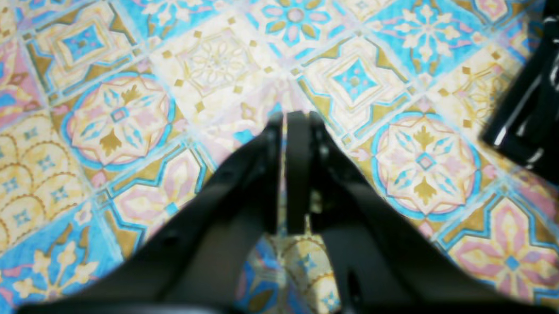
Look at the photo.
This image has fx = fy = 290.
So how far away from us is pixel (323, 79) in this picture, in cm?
24.3

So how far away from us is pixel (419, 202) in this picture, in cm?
20.9

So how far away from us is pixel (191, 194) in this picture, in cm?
21.7

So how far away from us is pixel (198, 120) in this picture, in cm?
23.5

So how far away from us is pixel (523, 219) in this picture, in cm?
20.2

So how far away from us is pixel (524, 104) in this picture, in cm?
21.1

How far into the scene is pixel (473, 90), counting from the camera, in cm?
23.4

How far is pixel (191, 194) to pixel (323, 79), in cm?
14.0

